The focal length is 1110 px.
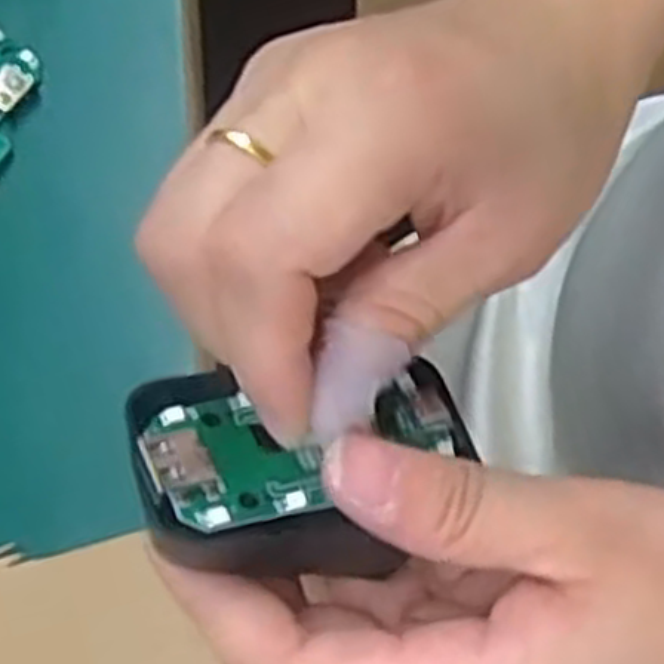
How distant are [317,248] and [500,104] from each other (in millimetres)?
47

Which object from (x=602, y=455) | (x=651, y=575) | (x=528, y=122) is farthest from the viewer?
(x=602, y=455)

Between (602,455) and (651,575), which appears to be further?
(602,455)

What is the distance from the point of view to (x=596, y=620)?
0.192 metres

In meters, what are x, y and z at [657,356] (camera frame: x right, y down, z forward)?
(0.107, 0.008, 0.356)

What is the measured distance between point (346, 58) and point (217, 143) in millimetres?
28

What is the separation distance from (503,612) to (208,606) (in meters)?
0.057

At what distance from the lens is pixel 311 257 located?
0.637 ft

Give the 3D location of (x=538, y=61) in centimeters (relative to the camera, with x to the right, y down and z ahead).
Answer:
(4.1, -5.2, 21.7)

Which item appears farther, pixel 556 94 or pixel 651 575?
pixel 556 94

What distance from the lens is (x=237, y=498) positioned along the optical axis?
0.213 metres

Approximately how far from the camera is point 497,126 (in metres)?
0.209

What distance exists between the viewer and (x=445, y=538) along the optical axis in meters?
0.206

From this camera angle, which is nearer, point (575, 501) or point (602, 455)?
point (575, 501)

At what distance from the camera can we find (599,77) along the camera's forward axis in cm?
22.7

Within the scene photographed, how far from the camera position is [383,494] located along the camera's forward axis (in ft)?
0.669

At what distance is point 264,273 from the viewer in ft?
0.634

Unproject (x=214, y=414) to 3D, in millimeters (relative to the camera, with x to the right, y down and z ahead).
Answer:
(-23, 17, 227)

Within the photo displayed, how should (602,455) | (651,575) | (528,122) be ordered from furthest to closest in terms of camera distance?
(602,455), (528,122), (651,575)

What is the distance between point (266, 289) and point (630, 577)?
8.3cm

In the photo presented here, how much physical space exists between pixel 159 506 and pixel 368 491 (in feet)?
0.128

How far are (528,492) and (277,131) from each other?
0.266 feet

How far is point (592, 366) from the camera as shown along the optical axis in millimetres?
364
